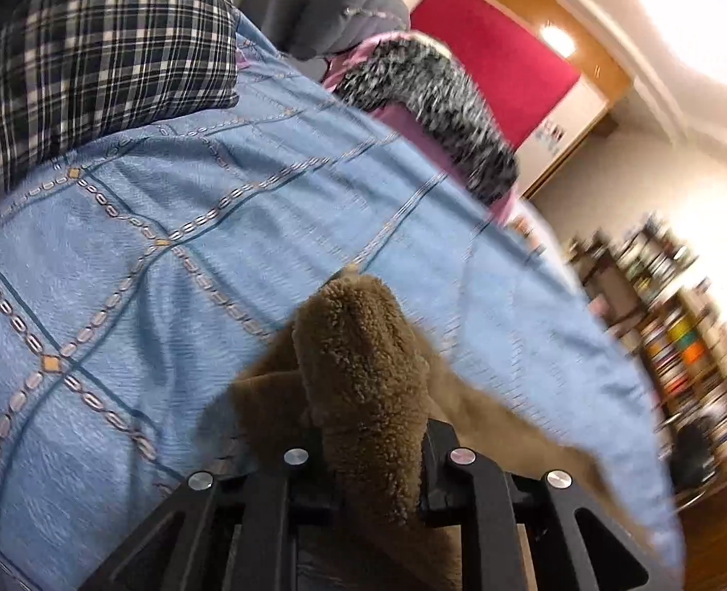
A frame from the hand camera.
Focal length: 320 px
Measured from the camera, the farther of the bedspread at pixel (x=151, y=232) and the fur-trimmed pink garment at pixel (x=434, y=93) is the fur-trimmed pink garment.
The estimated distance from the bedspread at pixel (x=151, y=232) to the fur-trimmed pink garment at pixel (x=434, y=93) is 39.6 inches.
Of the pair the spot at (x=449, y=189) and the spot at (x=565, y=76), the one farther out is the spot at (x=565, y=76).
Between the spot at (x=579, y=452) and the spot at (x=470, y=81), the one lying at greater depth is the spot at (x=470, y=81).
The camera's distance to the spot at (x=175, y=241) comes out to 8.5 inches.
